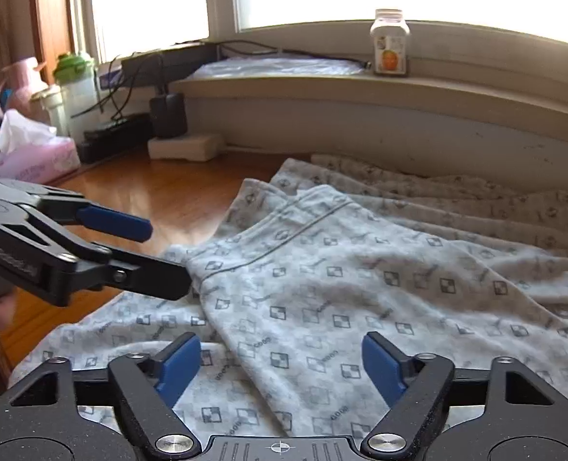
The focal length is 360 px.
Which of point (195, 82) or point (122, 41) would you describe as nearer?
point (195, 82)

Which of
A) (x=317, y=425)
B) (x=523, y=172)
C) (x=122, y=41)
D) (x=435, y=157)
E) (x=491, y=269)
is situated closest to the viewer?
(x=317, y=425)

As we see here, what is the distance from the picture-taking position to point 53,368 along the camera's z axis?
0.235 ft

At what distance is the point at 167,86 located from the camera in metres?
0.51

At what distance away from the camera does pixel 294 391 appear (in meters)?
0.16

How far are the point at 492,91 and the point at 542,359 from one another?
0.28 meters

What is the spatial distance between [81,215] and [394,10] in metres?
0.39

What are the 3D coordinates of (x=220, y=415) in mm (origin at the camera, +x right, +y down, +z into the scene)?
(-29, 84, 148)

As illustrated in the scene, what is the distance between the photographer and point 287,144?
48.7cm

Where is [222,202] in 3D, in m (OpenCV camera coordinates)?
(-0.063, -0.029, 0.364)

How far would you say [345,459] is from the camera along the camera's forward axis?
5.1 centimetres

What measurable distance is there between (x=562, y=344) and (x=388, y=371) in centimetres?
14.2

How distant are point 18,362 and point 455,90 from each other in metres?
0.42

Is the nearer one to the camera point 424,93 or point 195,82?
point 424,93

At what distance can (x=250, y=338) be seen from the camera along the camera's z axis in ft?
0.60

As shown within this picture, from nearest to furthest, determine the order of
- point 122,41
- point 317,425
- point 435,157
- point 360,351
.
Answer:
1. point 317,425
2. point 360,351
3. point 435,157
4. point 122,41

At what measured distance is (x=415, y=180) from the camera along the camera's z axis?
1.107 feet

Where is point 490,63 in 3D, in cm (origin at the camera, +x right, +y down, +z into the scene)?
(25.6, -21.3, 36.2)

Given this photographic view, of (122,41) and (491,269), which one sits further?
(122,41)

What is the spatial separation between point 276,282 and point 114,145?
493 millimetres

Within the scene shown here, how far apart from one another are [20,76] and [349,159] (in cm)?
79.3

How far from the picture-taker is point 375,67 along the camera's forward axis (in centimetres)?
38.5

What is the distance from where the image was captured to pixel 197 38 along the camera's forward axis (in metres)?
0.64
